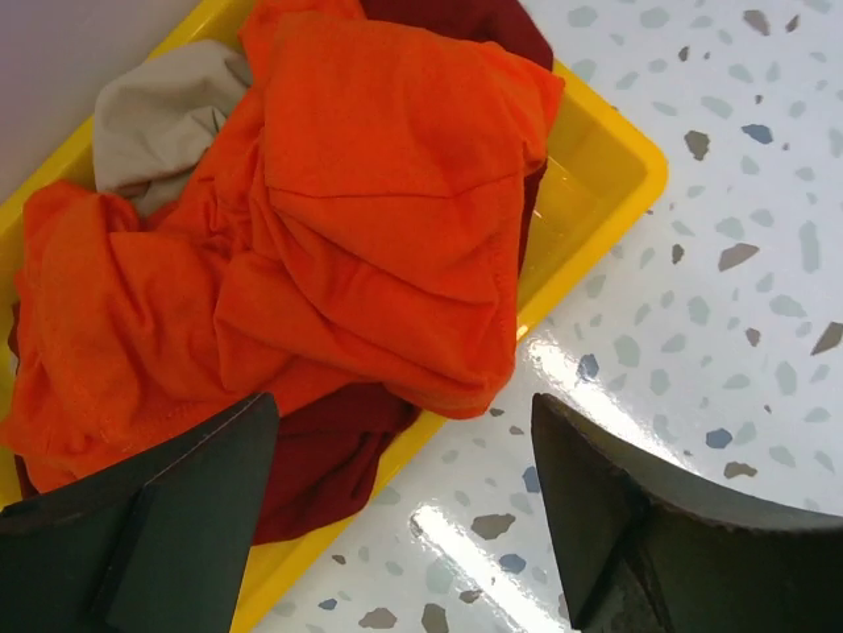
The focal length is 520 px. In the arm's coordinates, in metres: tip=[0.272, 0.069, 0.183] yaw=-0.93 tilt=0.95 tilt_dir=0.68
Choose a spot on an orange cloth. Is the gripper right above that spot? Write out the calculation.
Orange cloth: pixel (335, 249)
Going straight down, the gripper lands at: (416, 396)
Error right in the picture ≈ -0.033 m
Error up in the picture ≈ 0.060 m
Picture right, in the arm's axes = (cos(yaw), sin(yaw)) = (cos(-0.93), sin(-0.93)) = (0.598, -0.802)
Picture up, in the arm's axes = (-sin(yaw), cos(yaw)) = (0.802, 0.598)
Move = error right * picture right + error up * picture up = -0.033 * (0.598, -0.802) + 0.060 * (0.802, 0.598) = (0.028, 0.062) m
Target = tip + move = (0.272, 0.069) + (0.028, 0.062) = (0.300, 0.131) m
Length of the move = sqrt(0.028^2 + 0.062^2) = 0.068 m
Lined up (within 0.02 m)? 0.068 >= 0.02, so no
